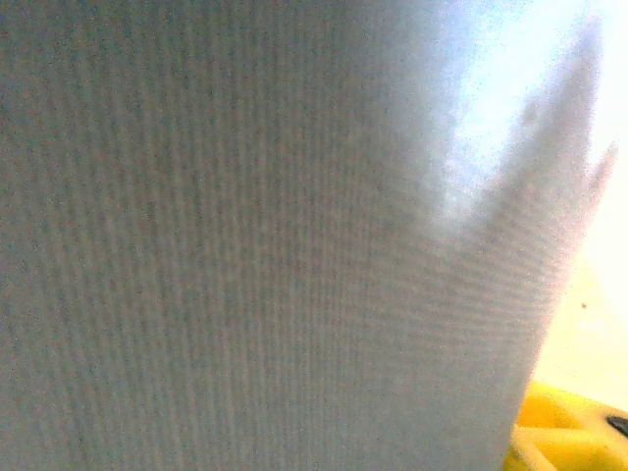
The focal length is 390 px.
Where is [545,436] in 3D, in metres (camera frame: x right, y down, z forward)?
(0.036, 0.031, 0.059)

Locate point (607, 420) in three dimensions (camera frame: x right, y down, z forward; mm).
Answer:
(48, 30, 62)

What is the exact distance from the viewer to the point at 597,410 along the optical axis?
65 millimetres

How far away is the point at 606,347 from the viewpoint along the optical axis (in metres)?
0.133

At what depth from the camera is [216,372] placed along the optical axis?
4.8 centimetres

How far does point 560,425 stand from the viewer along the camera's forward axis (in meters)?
0.064

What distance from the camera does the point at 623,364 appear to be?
0.435 feet

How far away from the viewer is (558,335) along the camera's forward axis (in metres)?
0.138

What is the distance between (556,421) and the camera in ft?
0.214

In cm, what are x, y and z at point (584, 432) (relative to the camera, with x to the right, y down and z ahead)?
(4.2, 3.0, 5.9)

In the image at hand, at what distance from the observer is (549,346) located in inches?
5.52

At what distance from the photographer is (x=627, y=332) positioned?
0.424 ft
